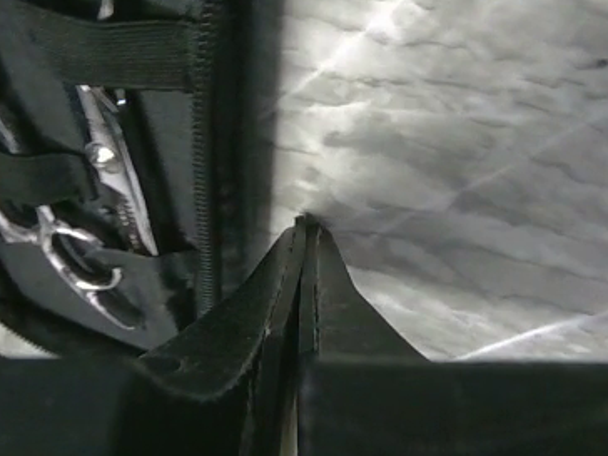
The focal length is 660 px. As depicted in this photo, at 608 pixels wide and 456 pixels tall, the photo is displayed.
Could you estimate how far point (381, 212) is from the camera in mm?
136

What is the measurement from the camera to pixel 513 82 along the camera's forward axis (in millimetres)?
102

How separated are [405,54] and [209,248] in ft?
0.211

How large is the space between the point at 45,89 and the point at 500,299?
0.105m

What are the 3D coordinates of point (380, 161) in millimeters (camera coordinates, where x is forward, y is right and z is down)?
(126, 15, -13)

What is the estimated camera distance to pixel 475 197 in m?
0.123

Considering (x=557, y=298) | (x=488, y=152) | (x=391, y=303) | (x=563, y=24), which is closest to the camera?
(x=563, y=24)

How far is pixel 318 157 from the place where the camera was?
0.131 m

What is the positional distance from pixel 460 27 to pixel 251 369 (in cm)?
6.0

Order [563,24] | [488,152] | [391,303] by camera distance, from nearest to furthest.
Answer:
[563,24] < [488,152] < [391,303]

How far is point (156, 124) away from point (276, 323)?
0.057m

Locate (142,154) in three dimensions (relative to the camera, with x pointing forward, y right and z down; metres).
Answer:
(0.137, -0.033, -0.015)

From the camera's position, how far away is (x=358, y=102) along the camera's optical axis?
0.117 metres

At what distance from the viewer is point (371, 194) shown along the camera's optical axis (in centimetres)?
13.3

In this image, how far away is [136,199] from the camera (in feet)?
0.471

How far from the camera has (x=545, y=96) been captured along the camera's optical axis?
0.332ft

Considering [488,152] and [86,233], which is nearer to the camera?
[488,152]

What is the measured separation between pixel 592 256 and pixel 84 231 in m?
0.115

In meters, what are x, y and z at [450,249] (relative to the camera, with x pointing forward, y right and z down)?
(0.137, 0.030, 0.004)

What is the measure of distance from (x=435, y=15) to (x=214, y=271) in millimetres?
81

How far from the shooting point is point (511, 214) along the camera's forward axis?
0.402 ft

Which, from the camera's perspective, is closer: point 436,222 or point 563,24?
point 563,24

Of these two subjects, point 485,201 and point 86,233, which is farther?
point 86,233
